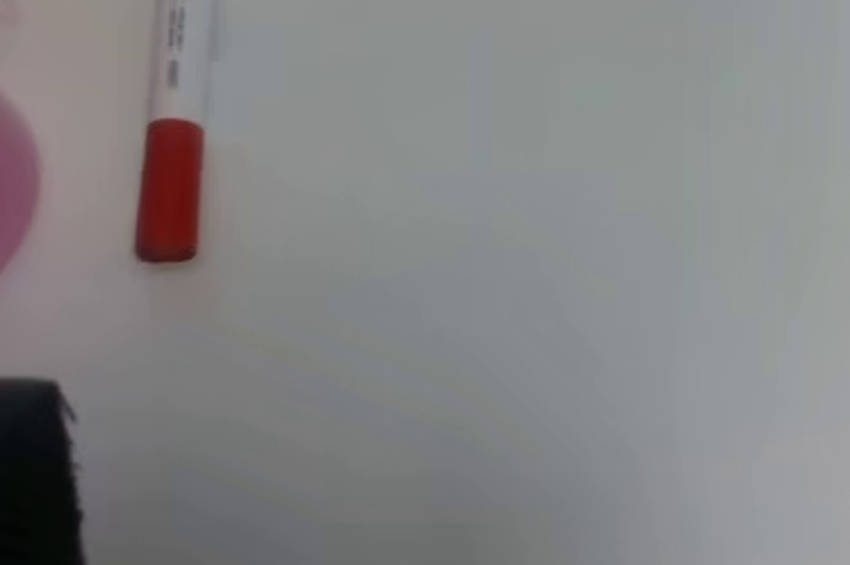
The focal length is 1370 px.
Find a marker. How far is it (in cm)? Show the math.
Pixel: (178, 44)
Edges: (153, 41), (212, 46)
Span in pixels = sqrt((212 - 153)**2 + (46 - 41)**2) = 59 px
Actual span ~ 1.6 cm
Distance from the camera = focal length * actual span / span in pixels = 1370 * 1.6 / 59 = 37.2 cm
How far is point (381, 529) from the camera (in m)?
0.342
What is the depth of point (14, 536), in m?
0.107
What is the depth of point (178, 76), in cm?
38.7
